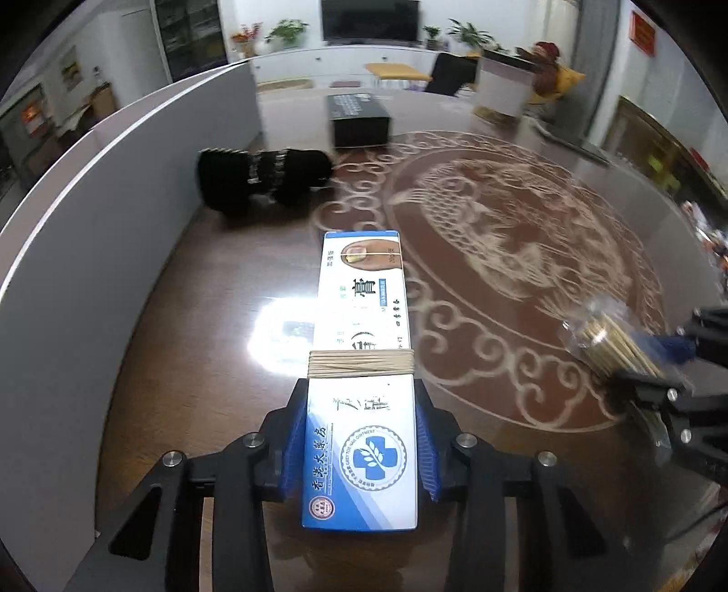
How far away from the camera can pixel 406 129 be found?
0.279 m

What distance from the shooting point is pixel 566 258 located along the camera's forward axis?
176 mm

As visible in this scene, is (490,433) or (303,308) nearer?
(490,433)

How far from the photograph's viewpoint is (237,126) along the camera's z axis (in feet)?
0.755

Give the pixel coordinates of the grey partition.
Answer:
(91,228)

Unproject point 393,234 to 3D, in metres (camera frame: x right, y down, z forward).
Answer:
(0.021, -0.045, 0.150)

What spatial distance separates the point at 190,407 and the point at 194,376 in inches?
0.71

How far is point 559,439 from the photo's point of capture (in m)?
0.113

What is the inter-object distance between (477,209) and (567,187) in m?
0.165

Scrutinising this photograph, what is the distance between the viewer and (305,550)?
9.4 centimetres

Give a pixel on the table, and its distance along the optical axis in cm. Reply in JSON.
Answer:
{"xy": [205, 319], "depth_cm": 15.5}

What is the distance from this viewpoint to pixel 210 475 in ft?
0.213

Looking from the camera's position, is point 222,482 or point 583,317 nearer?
point 222,482

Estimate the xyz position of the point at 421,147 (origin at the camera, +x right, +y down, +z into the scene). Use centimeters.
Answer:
(6.9, -17.7, 25.3)

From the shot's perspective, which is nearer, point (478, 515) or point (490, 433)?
point (478, 515)

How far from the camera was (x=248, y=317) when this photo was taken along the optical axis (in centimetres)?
15.5

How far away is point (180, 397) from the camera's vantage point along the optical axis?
0.131 metres

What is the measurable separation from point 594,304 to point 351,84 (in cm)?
274.7

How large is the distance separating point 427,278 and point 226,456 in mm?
142

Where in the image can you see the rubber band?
[361, 364]
